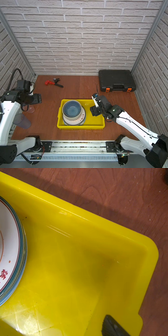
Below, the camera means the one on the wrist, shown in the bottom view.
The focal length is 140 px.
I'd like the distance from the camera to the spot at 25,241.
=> 8.4 in
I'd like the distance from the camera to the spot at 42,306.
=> 9.3 in
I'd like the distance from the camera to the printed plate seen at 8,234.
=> 8.1 in
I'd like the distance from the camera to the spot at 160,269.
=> 11.2 in
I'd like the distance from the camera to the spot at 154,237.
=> 11.5 in
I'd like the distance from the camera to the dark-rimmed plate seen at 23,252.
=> 8.1 in
